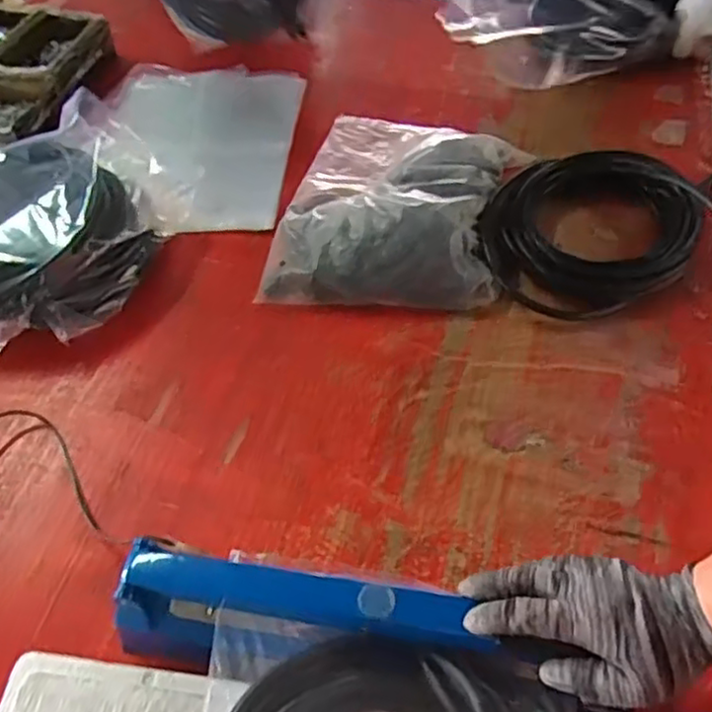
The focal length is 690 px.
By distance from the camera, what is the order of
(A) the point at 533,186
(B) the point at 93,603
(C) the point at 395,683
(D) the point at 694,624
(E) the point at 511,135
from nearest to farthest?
(D) the point at 694,624 < (C) the point at 395,683 < (B) the point at 93,603 < (A) the point at 533,186 < (E) the point at 511,135

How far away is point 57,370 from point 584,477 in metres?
0.564

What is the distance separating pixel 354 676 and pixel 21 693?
0.803 feet

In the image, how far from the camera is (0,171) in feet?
2.576

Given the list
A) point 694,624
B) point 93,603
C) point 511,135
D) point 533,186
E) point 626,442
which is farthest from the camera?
point 511,135

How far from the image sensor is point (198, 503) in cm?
65.1

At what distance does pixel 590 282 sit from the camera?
0.767m

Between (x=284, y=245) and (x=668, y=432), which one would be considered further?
(x=284, y=245)

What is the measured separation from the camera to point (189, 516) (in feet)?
2.098

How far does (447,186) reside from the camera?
2.641 ft

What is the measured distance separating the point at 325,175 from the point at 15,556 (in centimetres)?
58.7

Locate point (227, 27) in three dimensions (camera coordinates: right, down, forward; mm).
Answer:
(-190, -485, 1005)

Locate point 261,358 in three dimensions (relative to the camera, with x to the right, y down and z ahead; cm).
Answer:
(-10.6, 0.3, 76.5)

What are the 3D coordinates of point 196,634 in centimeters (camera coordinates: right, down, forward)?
(-12.1, 21.0, 51.6)

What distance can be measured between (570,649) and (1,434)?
0.566m

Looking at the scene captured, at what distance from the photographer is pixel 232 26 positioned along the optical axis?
39.48 inches

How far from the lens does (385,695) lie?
18.29 inches

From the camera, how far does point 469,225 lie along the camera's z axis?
0.782 metres

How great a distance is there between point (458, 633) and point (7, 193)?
67.0cm

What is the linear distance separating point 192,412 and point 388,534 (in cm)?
24.5

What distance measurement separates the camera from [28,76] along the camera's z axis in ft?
3.197

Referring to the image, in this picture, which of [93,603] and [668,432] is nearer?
[93,603]

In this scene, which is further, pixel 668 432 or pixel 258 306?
pixel 258 306
